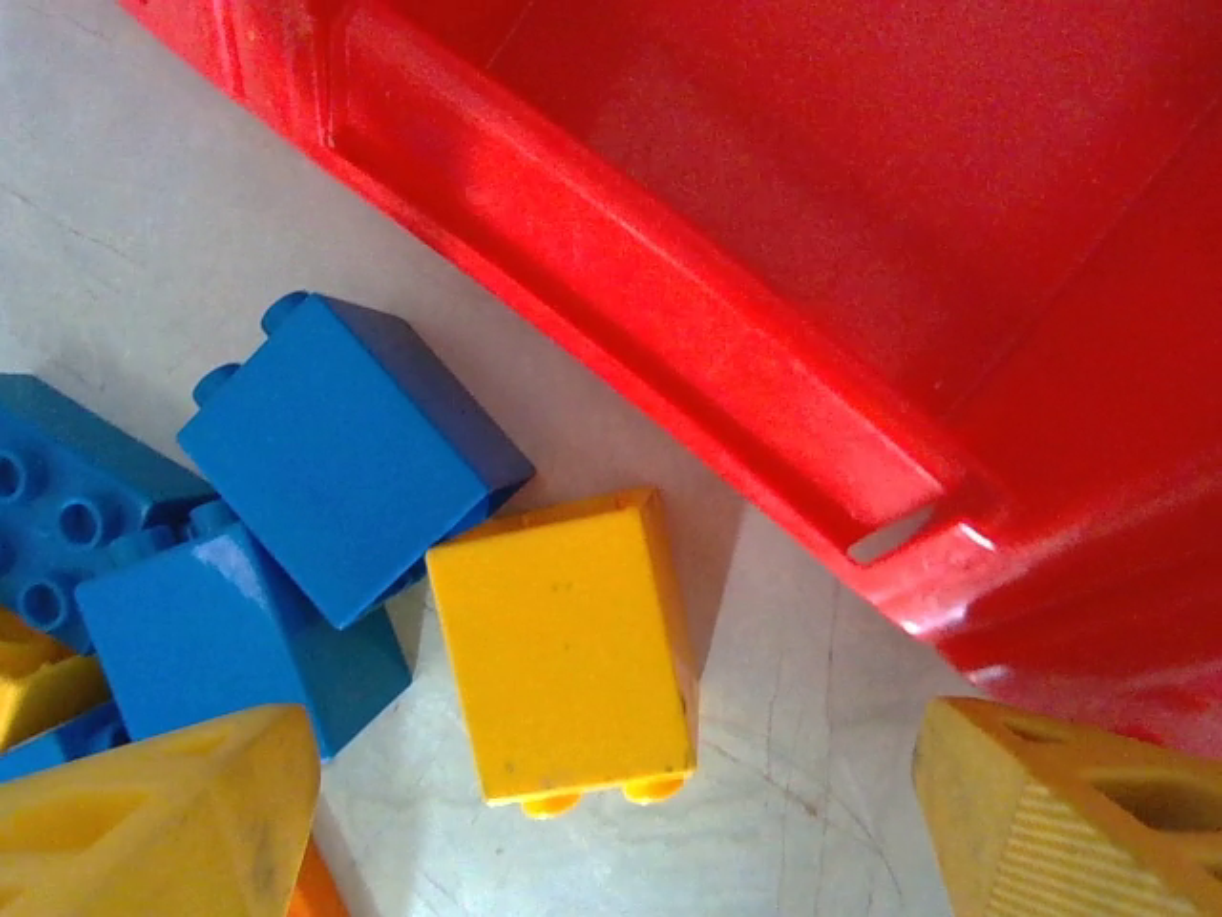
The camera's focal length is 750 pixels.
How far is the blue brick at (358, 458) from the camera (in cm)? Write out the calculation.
Physical size ≈ 3.8 cm
Edges: (260, 345), (432, 544)
Apparent size = √((432 - 260)² + (544 - 345)²) = 263 px
Distance from the camera = focal length × physical size / apparent size = 750 × 3.8 / 263 = 10.8 cm
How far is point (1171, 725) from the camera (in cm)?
8.7
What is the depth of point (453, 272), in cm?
13.6
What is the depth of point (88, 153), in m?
0.144
